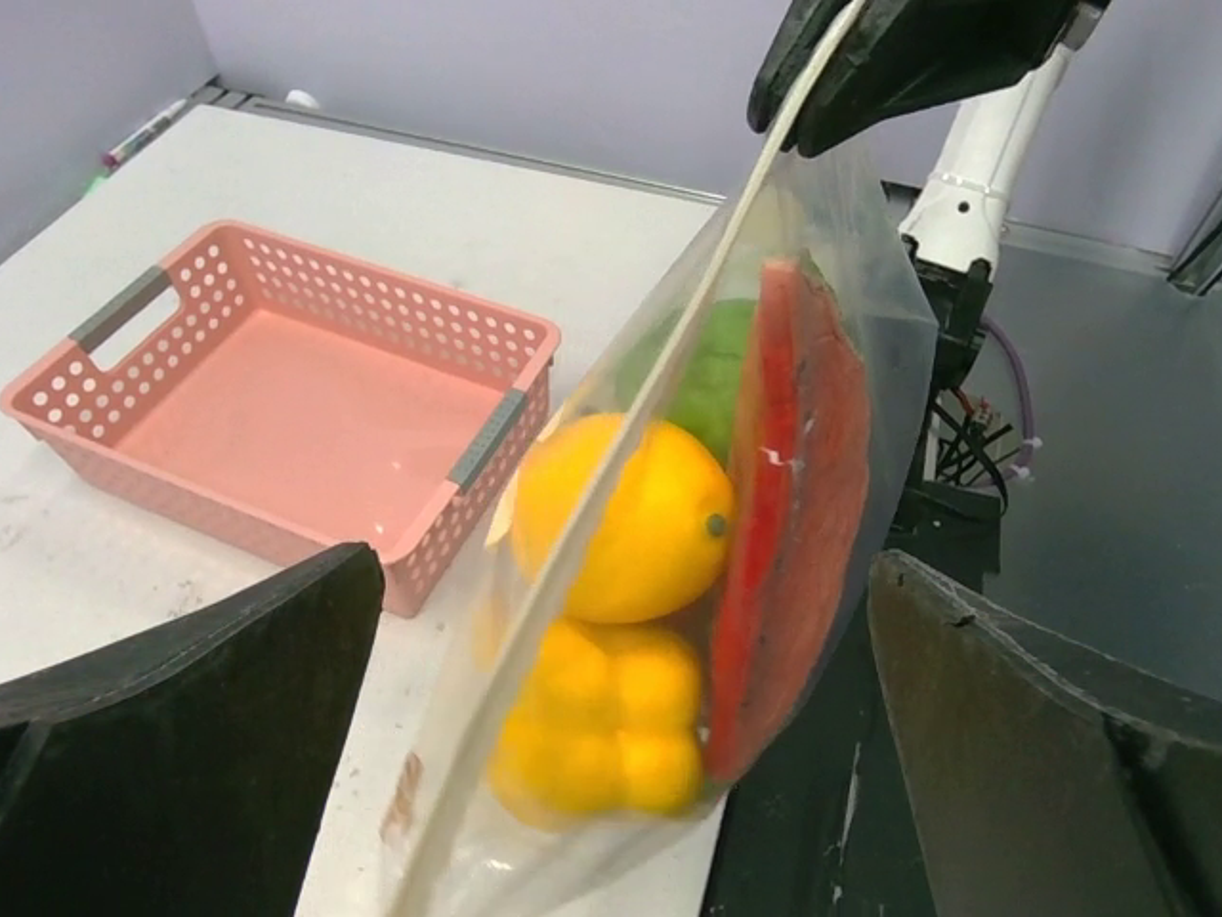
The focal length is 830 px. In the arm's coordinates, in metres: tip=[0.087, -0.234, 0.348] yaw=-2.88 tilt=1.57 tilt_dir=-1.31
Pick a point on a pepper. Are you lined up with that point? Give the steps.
Pepper: at (596, 755)
Going straight down, the gripper lands at: (612, 772)
Offset right in the image ≈ -0.005 m
Offset up in the image ≈ 0.004 m
Image right, in the arm's axes = (cos(yaw), sin(yaw)) = (cos(-2.88), sin(-2.88)) = (-0.966, -0.259)
Image up, in the arm's axes = (-sin(yaw), cos(yaw)) = (0.259, -0.966)
Move = offset right × image right + offset up × image up = -0.005 × (-0.966, -0.259) + 0.004 × (0.259, -0.966) = (0.006, -0.003) m
Target = tip + move = (0.087, -0.234) + (0.006, -0.003) = (0.093, -0.237) m
Distance to move = √(0.006² + (-0.003)²) = 0.007 m
Lined up (within 0.02 m)? 0.007 < 0.02, so yes
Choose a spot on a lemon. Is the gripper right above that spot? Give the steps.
Lemon: at (657, 545)
Going straight down, the gripper lands at: (612, 772)
Offset right in the image ≈ 0.009 m
Offset up in the image ≈ 0.046 m
Image right, in the arm's axes = (cos(yaw), sin(yaw)) = (cos(-2.88), sin(-2.88)) = (-0.966, -0.259)
Image up, in the arm's axes = (-sin(yaw), cos(yaw)) = (0.259, -0.966)
Move = offset right × image right + offset up × image up = 0.009 × (-0.966, -0.259) + 0.046 × (0.259, -0.966) = (0.003, -0.047) m
Target = tip + move = (0.087, -0.234) + (0.003, -0.047) = (0.090, -0.281) m
Distance to move = √(0.003² + (-0.047)²) = 0.047 m
Lined up (within 0.02 m)? 0.047 ≥ 0.02, so no
